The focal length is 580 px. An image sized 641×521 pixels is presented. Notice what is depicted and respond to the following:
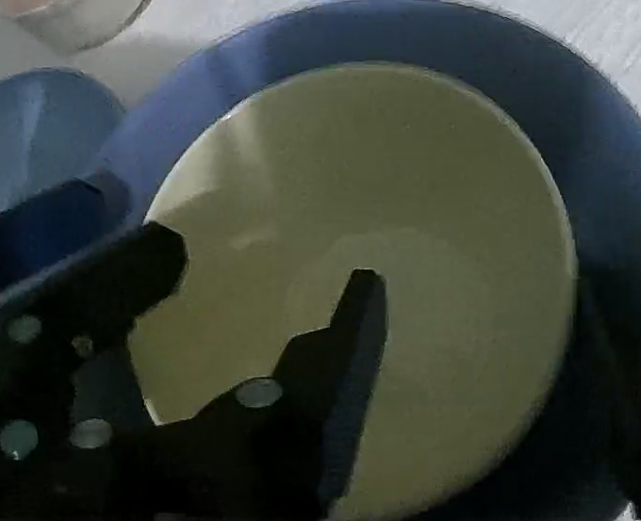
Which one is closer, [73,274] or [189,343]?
[73,274]

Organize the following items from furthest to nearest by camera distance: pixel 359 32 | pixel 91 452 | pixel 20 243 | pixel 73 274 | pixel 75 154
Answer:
pixel 75 154
pixel 359 32
pixel 20 243
pixel 73 274
pixel 91 452

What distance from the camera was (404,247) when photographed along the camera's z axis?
16.4 cm

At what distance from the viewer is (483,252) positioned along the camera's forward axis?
144 mm

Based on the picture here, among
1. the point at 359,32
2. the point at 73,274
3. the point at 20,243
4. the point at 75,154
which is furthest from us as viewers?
the point at 75,154

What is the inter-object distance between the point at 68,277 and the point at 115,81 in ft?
0.769

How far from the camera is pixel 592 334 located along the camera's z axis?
95 millimetres

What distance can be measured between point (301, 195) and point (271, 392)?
9.4 cm

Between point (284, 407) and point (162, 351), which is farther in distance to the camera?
point (162, 351)

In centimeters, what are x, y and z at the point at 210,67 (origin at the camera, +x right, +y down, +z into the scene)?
(-3.6, -5.8, 17.3)

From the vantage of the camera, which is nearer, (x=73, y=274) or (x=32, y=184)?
(x=73, y=274)

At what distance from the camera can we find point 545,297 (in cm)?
11.9

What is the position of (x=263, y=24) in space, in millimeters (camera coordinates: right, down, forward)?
(-20, -71, 169)

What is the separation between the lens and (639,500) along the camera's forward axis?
0.231 feet

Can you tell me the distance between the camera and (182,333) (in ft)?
0.518

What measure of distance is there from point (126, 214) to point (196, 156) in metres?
0.028

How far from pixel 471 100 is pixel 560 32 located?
5.27 inches

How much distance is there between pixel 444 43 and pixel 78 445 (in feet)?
0.449

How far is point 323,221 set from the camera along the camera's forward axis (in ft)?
0.572

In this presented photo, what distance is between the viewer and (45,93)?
0.931 feet

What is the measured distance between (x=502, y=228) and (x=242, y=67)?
0.095 m

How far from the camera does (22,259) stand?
140 millimetres

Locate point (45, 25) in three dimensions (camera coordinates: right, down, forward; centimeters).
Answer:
(-17.1, -12.3, 29.7)
